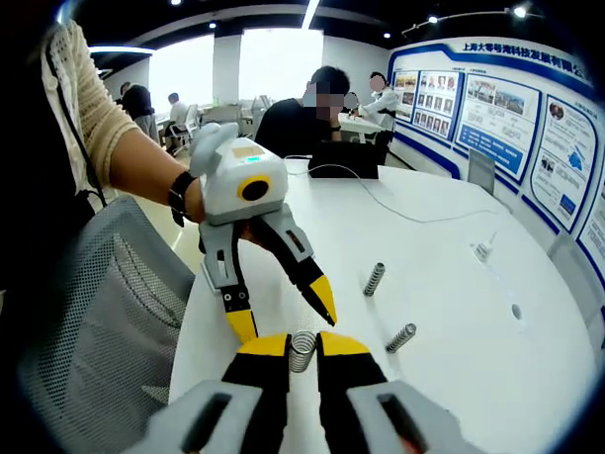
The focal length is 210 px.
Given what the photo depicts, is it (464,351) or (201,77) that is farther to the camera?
(201,77)

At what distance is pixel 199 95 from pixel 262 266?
15.040 feet

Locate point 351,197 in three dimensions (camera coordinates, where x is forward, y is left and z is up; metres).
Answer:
(0.519, -0.125, 0.076)

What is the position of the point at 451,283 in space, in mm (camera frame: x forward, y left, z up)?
(297, -270, -99)

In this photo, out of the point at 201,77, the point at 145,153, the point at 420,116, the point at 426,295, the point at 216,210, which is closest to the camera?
the point at 216,210

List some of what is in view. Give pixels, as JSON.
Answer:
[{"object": "grey mesh chair", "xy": [94, 327]}, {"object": "spring", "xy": [301, 355]}]

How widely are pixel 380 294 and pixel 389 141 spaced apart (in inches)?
93.42

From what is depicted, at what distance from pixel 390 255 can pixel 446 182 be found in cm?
65.5

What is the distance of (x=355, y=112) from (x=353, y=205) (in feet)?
8.223

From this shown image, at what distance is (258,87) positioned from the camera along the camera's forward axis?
11.369 ft

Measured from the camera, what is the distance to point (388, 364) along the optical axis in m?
0.193

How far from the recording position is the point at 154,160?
0.698ft

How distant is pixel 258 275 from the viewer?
0.980 feet

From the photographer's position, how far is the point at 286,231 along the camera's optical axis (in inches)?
8.01

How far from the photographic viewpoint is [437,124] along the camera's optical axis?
2303 millimetres

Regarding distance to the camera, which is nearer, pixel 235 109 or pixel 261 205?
pixel 261 205

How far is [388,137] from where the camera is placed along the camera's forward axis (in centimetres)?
207.3

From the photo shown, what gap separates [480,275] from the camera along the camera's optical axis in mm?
310
